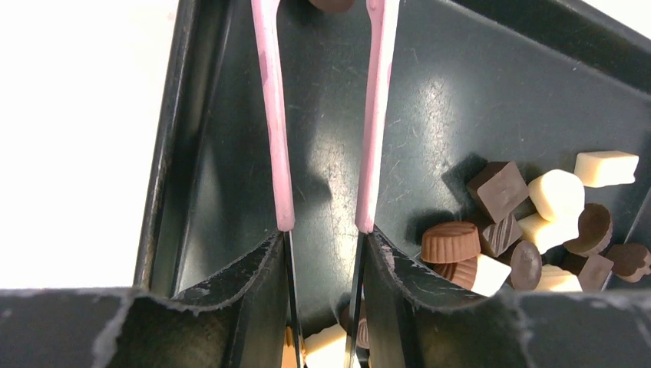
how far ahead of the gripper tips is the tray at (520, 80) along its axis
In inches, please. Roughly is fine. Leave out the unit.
3
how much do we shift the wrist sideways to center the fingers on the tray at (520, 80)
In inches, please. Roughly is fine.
4 to the right
